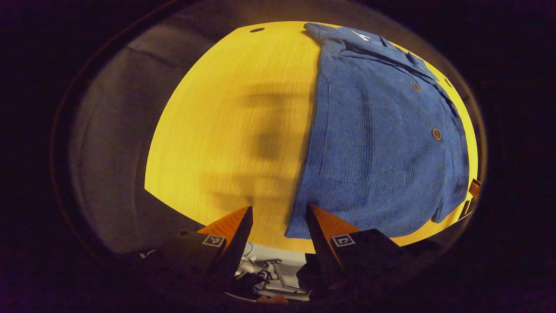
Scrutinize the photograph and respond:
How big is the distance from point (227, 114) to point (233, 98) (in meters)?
0.030

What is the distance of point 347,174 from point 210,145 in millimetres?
180

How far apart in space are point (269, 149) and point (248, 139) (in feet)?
0.107

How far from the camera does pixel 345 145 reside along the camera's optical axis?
14.2 cm

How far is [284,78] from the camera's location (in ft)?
0.560

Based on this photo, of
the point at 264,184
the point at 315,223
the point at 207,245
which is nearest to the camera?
the point at 207,245

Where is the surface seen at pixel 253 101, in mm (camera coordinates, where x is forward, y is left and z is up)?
(175, 33, 92)

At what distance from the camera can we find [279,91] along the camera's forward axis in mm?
169

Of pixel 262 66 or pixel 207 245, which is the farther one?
pixel 262 66

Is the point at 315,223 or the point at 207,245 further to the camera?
the point at 315,223

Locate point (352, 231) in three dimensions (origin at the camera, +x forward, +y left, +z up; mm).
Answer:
(86, -60, -66)

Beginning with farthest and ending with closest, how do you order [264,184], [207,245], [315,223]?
[264,184]
[315,223]
[207,245]

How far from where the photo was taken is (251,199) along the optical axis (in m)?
0.158

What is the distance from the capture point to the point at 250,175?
0.531 ft

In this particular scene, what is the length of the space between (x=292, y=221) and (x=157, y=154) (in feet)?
0.933

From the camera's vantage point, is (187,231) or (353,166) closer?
(187,231)

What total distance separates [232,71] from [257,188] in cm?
23.3

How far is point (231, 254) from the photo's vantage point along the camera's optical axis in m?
0.074

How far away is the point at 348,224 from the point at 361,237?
2.6 cm

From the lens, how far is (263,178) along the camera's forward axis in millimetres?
159

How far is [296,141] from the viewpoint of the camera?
156 mm

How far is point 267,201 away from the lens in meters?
0.155

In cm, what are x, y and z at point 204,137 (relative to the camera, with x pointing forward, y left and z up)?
(18.3, 10.8, 3.7)
